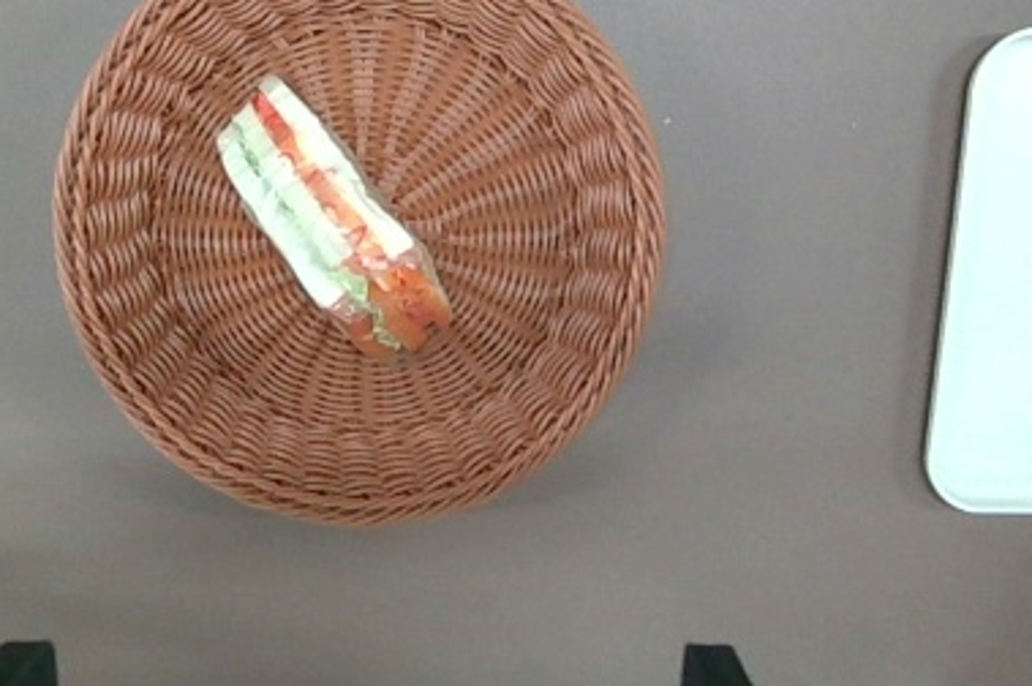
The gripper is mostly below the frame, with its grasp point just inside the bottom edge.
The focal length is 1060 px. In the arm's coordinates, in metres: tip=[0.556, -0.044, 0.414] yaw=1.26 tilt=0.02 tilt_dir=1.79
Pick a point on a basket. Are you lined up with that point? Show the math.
Basket: at (529, 363)
Where the gripper would land: (414, 321)
Gap right in the picture ≈ 0.060 m
Gap up in the picture ≈ -0.032 m
Picture right, in the arm's axes = (cos(yaw), sin(yaw)) = (cos(1.26), sin(1.26)) = (0.306, 0.952)
Picture up, in the arm's axes = (-sin(yaw), cos(yaw)) = (-0.952, 0.306)
Move = gap right × picture right + gap up × picture up = 0.060 × (0.306, 0.952) + (-0.032) × (-0.952, 0.306) = (0.049, 0.047) m
Target = tip + move = (0.556, -0.044) + (0.049, 0.047) = (0.605, 0.003) m
Length of the move = √(0.049² + 0.047²) = 0.068 m
Lined up (within 0.02 m)? 0.068 ≥ 0.02, so no
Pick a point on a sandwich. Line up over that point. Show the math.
Sandwich: at (330, 216)
Where the gripper would land: (414, 321)
Gap right in the picture ≈ -0.033 m
Gap up in the picture ≈ 0.051 m
Picture right, in the arm's axes = (cos(yaw), sin(yaw)) = (cos(1.26), sin(1.26)) = (0.306, 0.952)
Picture up, in the arm's axes = (-sin(yaw), cos(yaw)) = (-0.952, 0.306)
Move = gap right × picture right + gap up × picture up = -0.033 × (0.306, 0.952) + 0.051 × (-0.952, 0.306) = (-0.059, -0.016) m
Target = tip + move = (0.556, -0.044) + (-0.059, -0.016) = (0.497, -0.060) m
Length of the move = √((-0.059)² + (-0.016)²) = 0.061 m
Lined up to begin with (within 0.02 m)? 0.061 ≥ 0.02, so no
